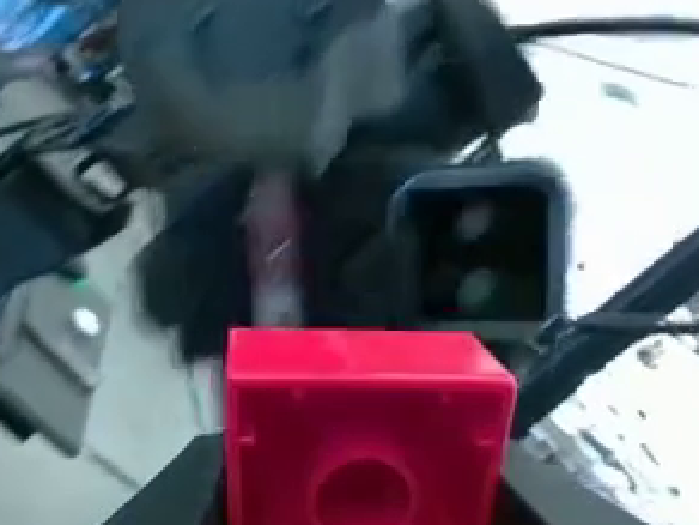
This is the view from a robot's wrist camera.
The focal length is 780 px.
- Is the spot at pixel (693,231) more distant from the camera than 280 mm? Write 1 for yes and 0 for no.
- 1
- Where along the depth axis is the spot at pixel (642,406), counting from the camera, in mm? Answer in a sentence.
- The spot at pixel (642,406) is at a depth of 4404 mm.
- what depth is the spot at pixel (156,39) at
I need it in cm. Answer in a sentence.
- In camera coordinates, the spot at pixel (156,39) has a depth of 16.4 cm.
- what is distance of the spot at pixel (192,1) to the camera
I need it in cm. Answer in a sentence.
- From the lens, the spot at pixel (192,1) is about 16.6 cm away.
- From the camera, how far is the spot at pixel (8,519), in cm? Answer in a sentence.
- From where the picture was taken, the spot at pixel (8,519) is about 224.9 cm away.
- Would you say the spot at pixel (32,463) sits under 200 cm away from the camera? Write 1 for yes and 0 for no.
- 0
